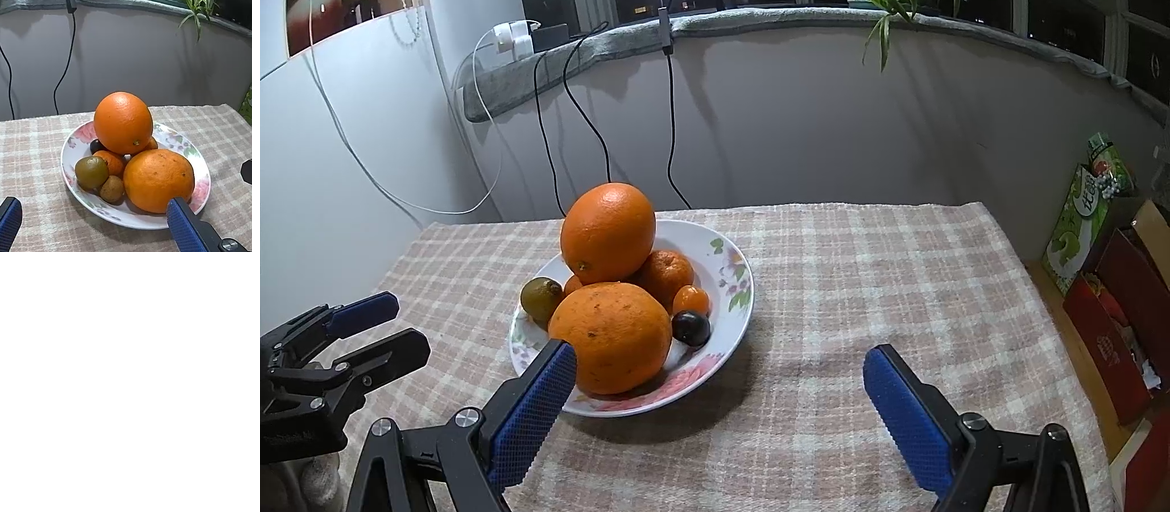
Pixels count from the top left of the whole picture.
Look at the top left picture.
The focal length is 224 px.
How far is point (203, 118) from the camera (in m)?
0.417
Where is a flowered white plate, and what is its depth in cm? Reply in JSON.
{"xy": [203, 185], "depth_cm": 23.4}
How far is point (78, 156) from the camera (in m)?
0.262
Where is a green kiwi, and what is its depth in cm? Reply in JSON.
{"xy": [91, 174], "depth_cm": 21.1}
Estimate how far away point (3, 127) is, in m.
0.325
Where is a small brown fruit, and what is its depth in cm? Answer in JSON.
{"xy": [112, 188], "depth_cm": 21.8}
